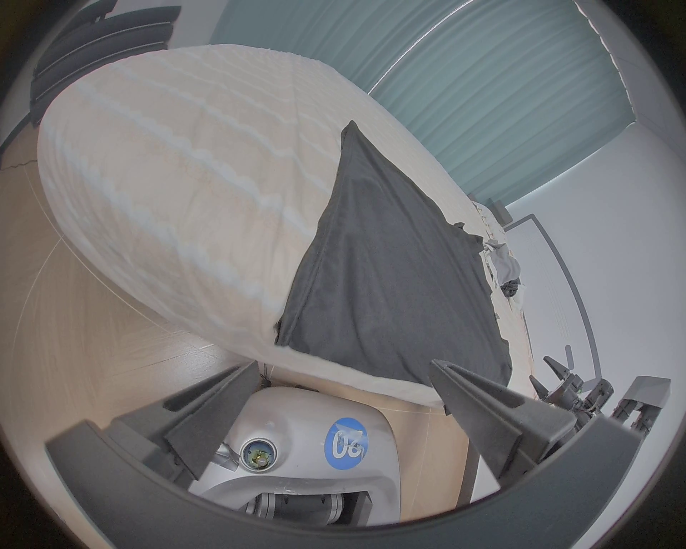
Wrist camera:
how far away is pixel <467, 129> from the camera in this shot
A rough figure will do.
112 cm
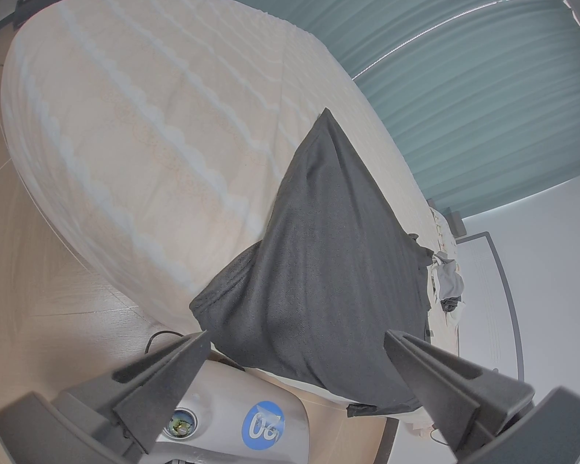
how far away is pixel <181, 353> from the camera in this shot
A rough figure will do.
7 cm
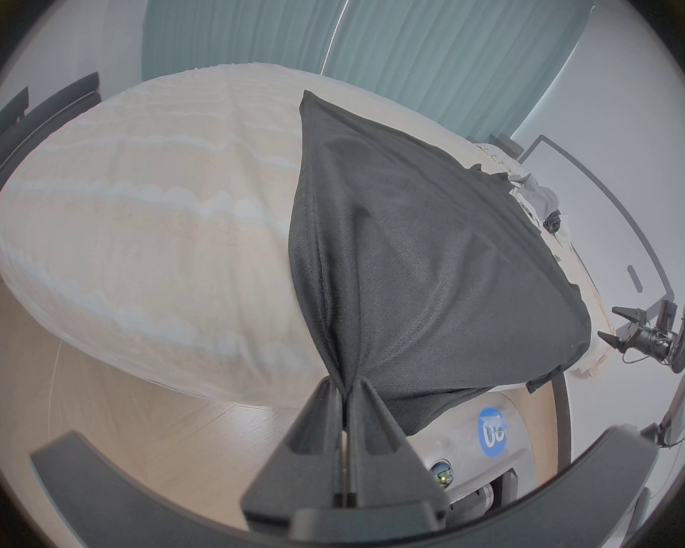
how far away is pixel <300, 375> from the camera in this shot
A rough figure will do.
10 cm
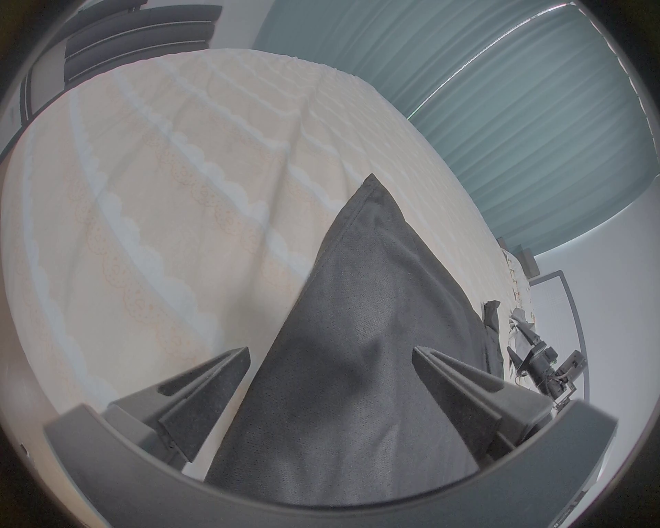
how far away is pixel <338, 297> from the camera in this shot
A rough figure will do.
13 cm
